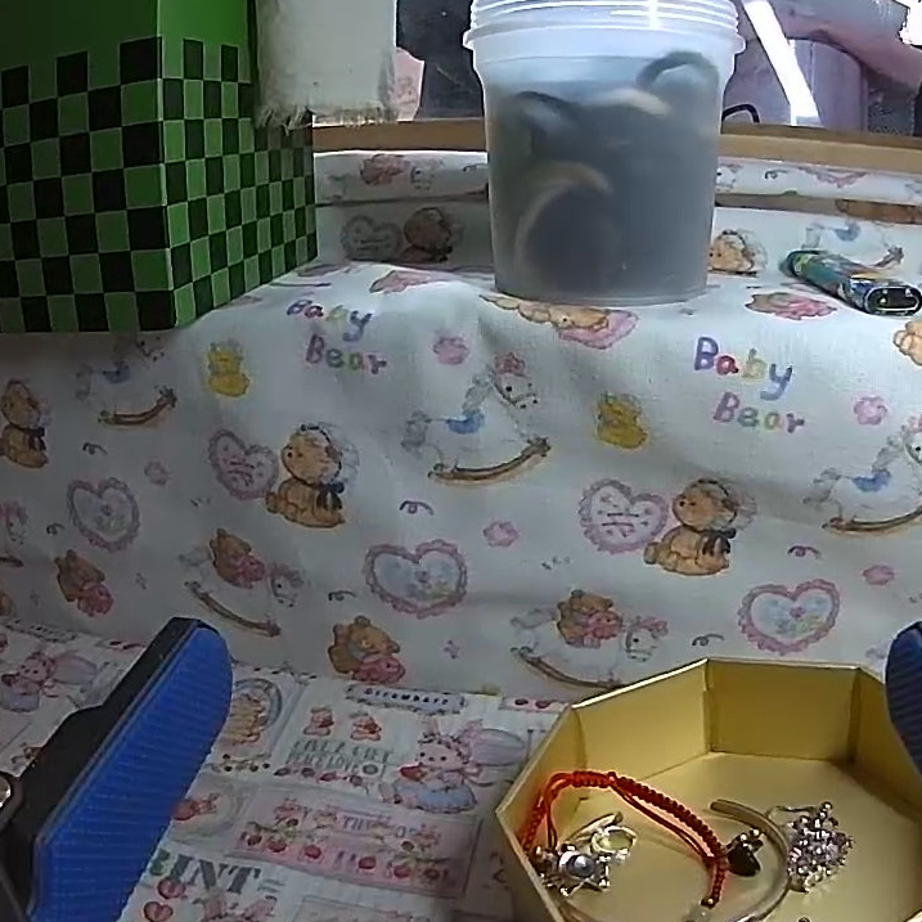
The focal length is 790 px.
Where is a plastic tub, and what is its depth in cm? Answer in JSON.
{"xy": [599, 77], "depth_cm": 22.9}
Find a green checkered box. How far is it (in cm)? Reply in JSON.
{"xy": [57, 153], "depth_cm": 20.7}
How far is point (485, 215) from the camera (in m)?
0.338
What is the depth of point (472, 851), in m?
0.204
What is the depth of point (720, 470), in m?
0.245
